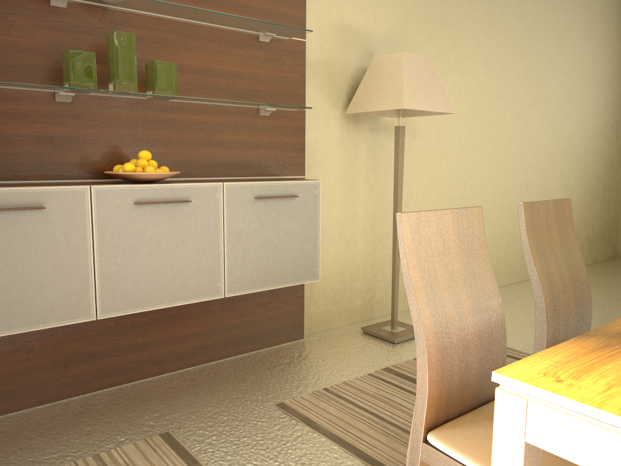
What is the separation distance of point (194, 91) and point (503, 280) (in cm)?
340

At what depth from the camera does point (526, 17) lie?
4705 millimetres

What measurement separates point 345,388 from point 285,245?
0.80 metres

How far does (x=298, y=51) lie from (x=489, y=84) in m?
2.04

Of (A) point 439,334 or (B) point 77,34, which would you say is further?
(B) point 77,34

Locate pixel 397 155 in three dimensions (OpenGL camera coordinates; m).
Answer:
(0.55, 0.50, -3.42)

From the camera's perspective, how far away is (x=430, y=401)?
1.35 m

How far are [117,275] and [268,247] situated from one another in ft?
2.56

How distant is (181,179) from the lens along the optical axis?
111 inches

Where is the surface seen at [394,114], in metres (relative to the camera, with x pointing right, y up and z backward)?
(0.58, 0.81, -3.71)

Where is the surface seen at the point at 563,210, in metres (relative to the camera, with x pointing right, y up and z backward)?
(0.90, 0.08, -1.91)

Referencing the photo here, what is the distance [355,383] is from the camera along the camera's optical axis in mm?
2780

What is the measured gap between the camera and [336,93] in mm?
3460

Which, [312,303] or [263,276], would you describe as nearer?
[263,276]

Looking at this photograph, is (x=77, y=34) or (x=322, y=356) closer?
(x=77, y=34)

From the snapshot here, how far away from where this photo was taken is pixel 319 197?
2.97m

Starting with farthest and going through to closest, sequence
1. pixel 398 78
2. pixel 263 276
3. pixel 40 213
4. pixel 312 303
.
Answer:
1. pixel 312 303
2. pixel 398 78
3. pixel 263 276
4. pixel 40 213

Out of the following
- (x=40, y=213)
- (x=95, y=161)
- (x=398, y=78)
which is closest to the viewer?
(x=40, y=213)

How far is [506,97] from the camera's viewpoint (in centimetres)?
465

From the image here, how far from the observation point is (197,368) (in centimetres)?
298

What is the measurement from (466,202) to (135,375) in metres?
2.93

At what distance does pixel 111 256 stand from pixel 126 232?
0.12m

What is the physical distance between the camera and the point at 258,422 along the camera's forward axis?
237cm
